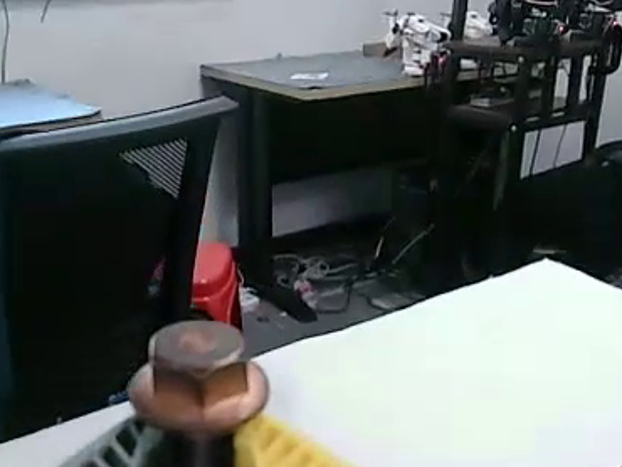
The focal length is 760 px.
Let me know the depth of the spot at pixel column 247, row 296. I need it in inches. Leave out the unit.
104.9
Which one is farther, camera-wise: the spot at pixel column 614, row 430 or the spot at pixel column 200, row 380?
spot at pixel column 614, row 430
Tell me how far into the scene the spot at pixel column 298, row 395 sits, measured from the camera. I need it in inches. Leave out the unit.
28.1
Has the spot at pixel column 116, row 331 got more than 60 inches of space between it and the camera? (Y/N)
N
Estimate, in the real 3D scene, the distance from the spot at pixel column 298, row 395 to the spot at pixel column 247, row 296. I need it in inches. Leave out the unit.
77.2
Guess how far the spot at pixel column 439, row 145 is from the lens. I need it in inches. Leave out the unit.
98.8
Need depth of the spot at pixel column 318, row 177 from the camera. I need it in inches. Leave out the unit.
118.5
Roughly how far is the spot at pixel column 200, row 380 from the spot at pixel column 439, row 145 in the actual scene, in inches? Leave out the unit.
96.5
